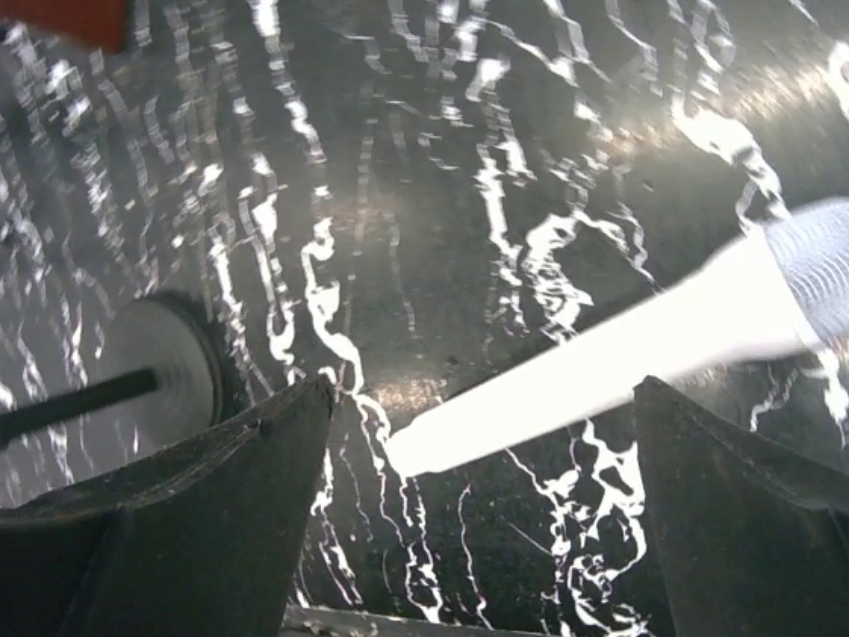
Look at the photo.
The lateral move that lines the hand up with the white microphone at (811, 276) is 106 mm to the right.
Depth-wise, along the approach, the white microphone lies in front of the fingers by 49 mm.
